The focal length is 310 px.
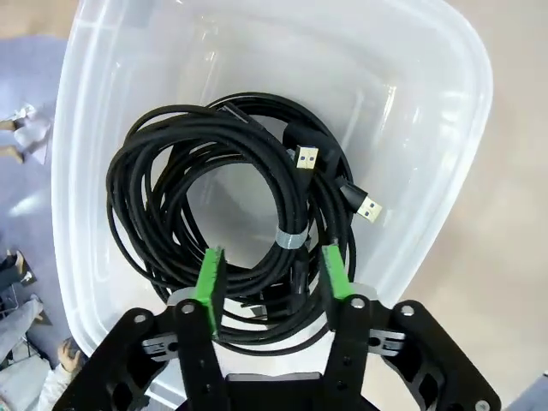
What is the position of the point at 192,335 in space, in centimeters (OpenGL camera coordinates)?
(-2.6, -4.0, -9.1)

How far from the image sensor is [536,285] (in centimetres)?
22.9

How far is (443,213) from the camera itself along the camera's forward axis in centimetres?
12.3

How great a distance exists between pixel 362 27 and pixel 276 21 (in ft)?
0.196

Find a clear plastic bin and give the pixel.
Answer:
[428, 103]

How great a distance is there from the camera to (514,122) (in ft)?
0.620

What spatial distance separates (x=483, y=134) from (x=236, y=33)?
0.206 meters

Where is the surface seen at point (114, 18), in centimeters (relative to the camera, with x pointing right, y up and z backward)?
(-9.3, 11.2, -14.0)

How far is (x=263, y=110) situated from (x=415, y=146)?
0.119 m

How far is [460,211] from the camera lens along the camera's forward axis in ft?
0.747

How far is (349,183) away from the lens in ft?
0.620

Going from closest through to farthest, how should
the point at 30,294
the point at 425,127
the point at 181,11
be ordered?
the point at 181,11, the point at 425,127, the point at 30,294

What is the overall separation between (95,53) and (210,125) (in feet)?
0.282

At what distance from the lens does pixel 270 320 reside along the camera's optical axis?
23.8cm

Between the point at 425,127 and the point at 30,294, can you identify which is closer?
the point at 425,127

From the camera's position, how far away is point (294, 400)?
7.3cm

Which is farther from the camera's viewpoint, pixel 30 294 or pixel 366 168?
pixel 30 294

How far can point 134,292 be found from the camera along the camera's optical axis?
29.9 centimetres

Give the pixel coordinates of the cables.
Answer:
(215,171)
